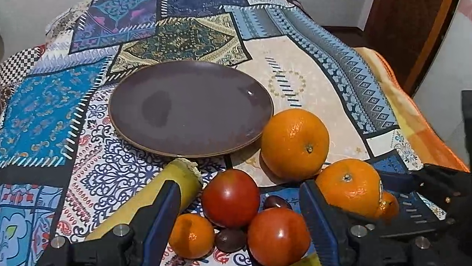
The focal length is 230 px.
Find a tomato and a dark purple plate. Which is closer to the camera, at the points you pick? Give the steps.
Tomato: at (230, 199), depth ≈ 16.0 cm
Dark purple plate: at (188, 108), depth ≈ 27.4 cm
Depths: 16.0 < 27.4
Closer: tomato
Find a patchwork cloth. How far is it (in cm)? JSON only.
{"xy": [50, 163], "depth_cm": 18.9}
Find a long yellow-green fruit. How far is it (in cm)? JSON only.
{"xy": [184, 171], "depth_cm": 17.8}
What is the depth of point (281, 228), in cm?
14.8
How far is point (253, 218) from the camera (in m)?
0.16
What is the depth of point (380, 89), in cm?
30.8
